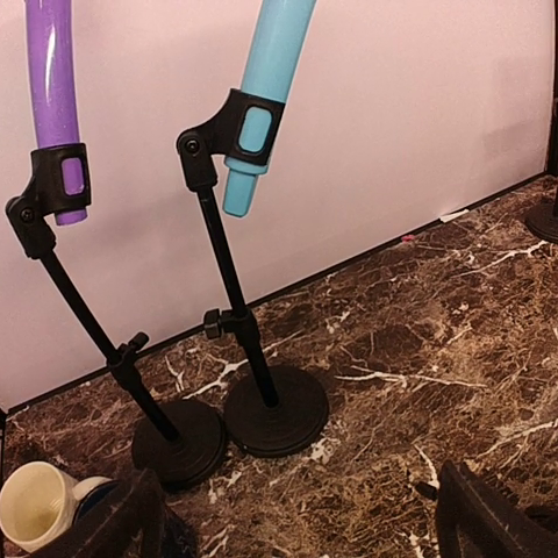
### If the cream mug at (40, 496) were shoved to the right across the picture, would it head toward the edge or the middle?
the middle

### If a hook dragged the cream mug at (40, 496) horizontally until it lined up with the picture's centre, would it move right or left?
right

